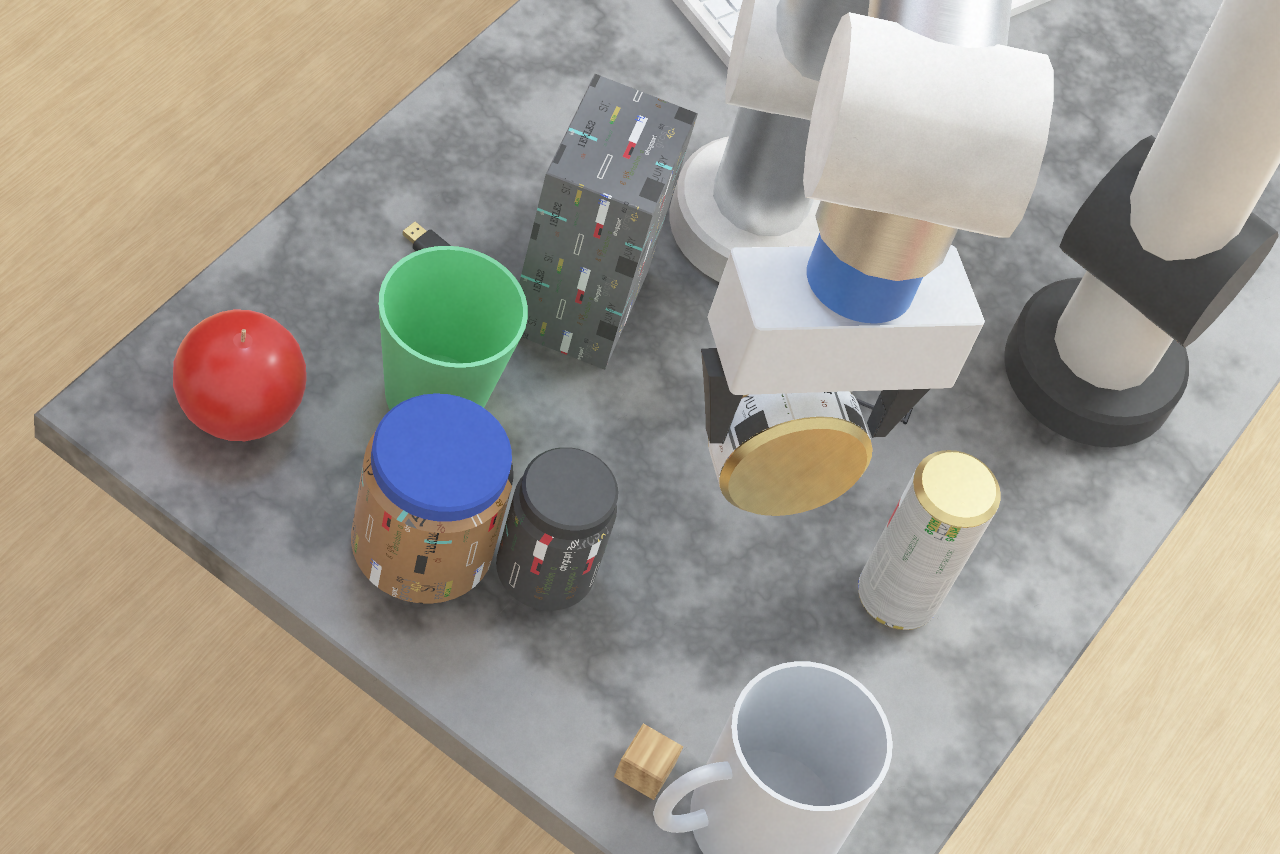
> what depth is the box at pixel (601, 218) at
That's 146 cm.
> how far away is the can at pixel (928, 539) from the camera in this shot
It's about 142 cm away.
> The cube at pixel (648, 761) or pixel (1123, 723), farther from camera?
Probably pixel (1123, 723).
> How much depth separates pixel (1148, 362) from pixel (281, 722)?
About 61 cm.
